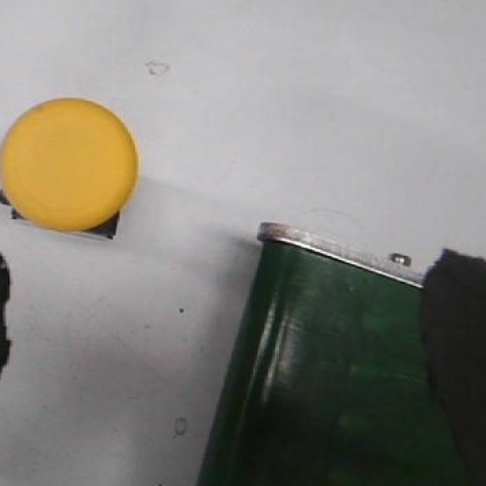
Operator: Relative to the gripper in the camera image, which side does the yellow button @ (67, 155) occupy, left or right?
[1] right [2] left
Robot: 2
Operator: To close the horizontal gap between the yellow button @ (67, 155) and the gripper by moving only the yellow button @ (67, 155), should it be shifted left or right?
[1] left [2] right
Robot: 2
